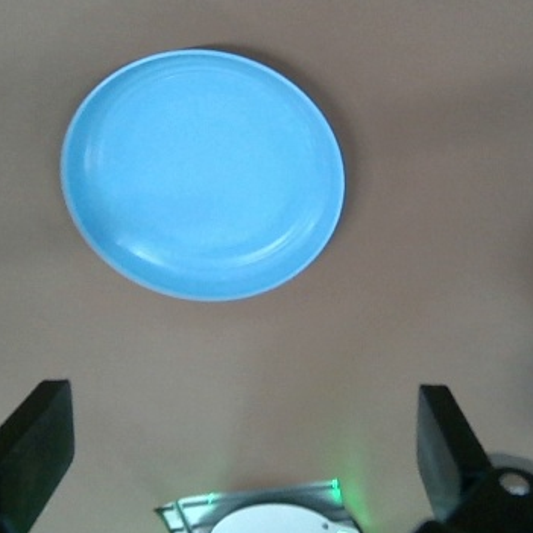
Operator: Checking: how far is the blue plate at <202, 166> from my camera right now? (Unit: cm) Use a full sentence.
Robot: The z-distance from the camera to the blue plate at <202, 166> is 42.1 centimetres.
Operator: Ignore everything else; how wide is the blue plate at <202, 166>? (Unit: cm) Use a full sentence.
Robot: The span of the blue plate at <202, 166> from edge to edge is 19.6 centimetres.
